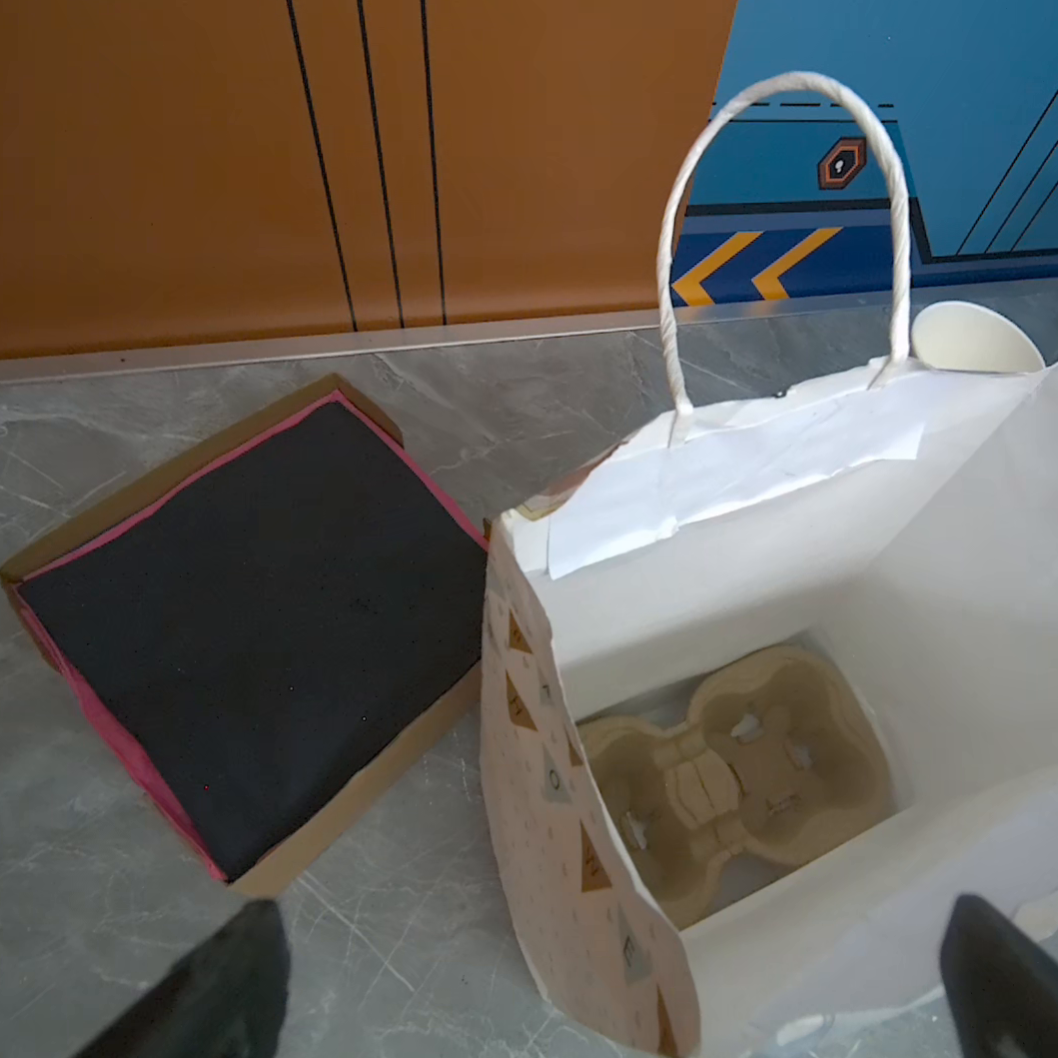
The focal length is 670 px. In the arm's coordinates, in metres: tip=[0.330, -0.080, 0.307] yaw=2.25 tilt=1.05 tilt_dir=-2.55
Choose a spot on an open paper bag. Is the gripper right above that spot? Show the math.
Open paper bag: pixel (1034, 588)
Spot straight below the gripper: (526, 995)
Gap right in the image ≈ 0.184 m
Gap up in the image ≈ 0.126 m
Image right, in the arm's axes = (cos(yaw), sin(yaw)) = (cos(2.25), sin(2.25)) = (-0.628, 0.778)
Image up, in the arm's axes = (-sin(yaw), cos(yaw)) = (-0.778, -0.628)
Move = gap right × image right + gap up × image up = 0.184 × (-0.628, 0.778) + 0.126 × (-0.778, -0.628) = (-0.214, 0.064) m
New position = tip + move = (0.330, -0.080) + (-0.214, 0.064) = (0.116, -0.016) m
Length of the move = √((-0.214)² + 0.064²) = 0.223 m
Lined up (within 0.02 m)? 0.223 ≥ 0.02, so no
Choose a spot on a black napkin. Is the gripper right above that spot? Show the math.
Black napkin: pixel (266, 630)
Spot straight below the gripper: (526, 995)
Gap right in the image ≈ -0.154 m
Gap up in the image ≈ 0.155 m
Image right, in the arm's axes = (cos(yaw), sin(yaw)) = (cos(2.25), sin(2.25)) = (-0.628, 0.778)
Image up, in the arm's axes = (-sin(yaw), cos(yaw)) = (-0.778, -0.628)
Move = gap right × image right + gap up × image up = -0.154 × (-0.628, 0.778) + 0.155 × (-0.778, -0.628) = (-0.024, -0.217) m
New position = tip + move = (0.330, -0.080) + (-0.024, -0.217) = (0.306, -0.297) m
Length of the move = √((-0.024)² + (-0.217)²) = 0.218 m
Lined up (within 0.02 m)? 0.218 ≥ 0.02, so no
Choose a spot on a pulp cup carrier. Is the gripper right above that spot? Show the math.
Pulp cup carrier: pixel (731, 775)
Spot straight below the gripper: (526, 995)
Gap right in the image ≈ 0.100 m
Gap up in the image ≈ 0.094 m
Image right, in the arm's axes = (cos(yaw), sin(yaw)) = (cos(2.25), sin(2.25)) = (-0.628, 0.778)
Image up, in the arm's axes = (-sin(yaw), cos(yaw)) = (-0.778, -0.628)
Move = gap right × image right + gap up × image up = 0.100 × (-0.628, 0.778) + 0.094 × (-0.778, -0.628) = (-0.136, 0.019) m
New position = tip + move = (0.330, -0.080) + (-0.136, 0.019) = (0.194, -0.061) m
Length of the move = √((-0.136)² + 0.019²) = 0.137 m
Lined up (within 0.02 m)? 0.137 ≥ 0.02, so no
